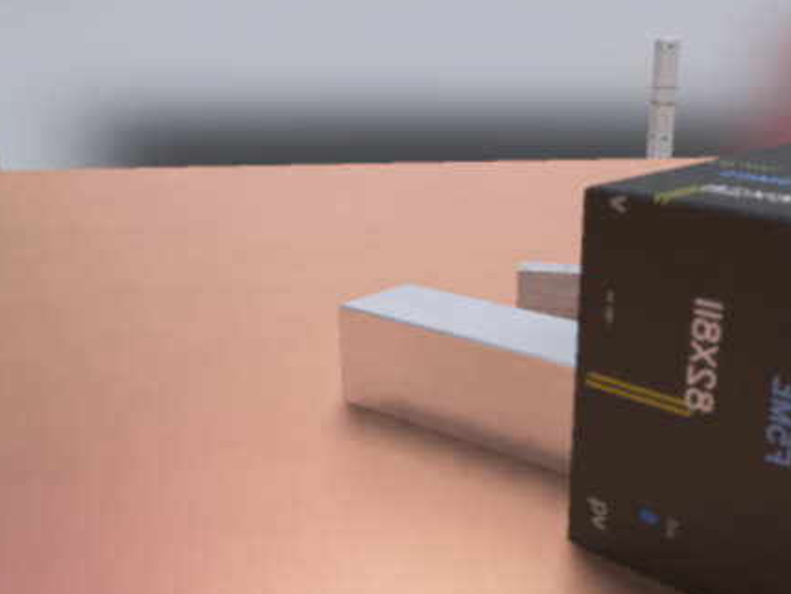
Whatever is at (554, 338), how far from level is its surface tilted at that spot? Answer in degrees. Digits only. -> 0
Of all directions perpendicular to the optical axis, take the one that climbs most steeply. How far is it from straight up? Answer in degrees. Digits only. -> 16
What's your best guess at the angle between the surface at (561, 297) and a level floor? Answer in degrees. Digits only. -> 90
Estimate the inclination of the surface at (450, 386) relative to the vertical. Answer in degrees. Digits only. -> 0
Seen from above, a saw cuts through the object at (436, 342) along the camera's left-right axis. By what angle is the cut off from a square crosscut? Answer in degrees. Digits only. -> 47
